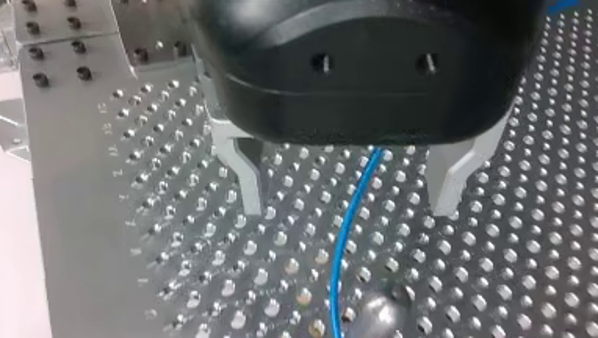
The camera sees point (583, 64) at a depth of 449 mm.
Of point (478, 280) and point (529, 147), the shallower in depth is point (478, 280).
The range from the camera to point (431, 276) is 296 mm.
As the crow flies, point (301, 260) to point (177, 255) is 74 mm.
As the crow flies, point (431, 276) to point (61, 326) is 213 mm.
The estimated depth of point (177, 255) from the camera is 286 mm.
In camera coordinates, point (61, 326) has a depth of 255 mm.
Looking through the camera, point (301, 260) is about 293 mm away.
